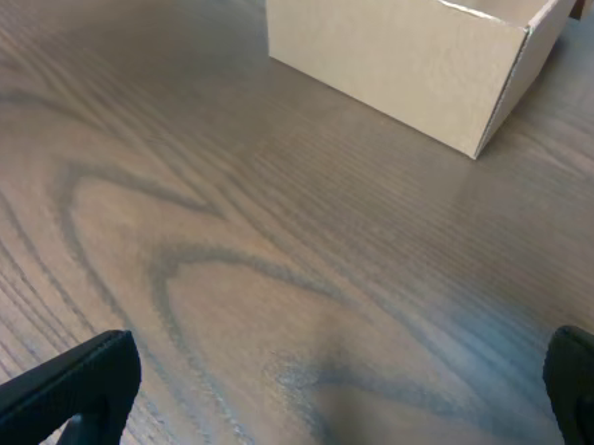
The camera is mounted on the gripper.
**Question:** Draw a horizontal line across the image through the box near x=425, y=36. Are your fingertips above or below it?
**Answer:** The fingertips appear below the box near x=425, y=36 in the image.

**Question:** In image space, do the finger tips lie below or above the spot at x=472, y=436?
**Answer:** In the shot, the finger tips are above the spot at x=472, y=436.

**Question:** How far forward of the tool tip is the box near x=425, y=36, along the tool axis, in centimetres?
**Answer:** Estimated 21.2 centimetres.

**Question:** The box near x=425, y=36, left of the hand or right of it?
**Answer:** Looks like right.

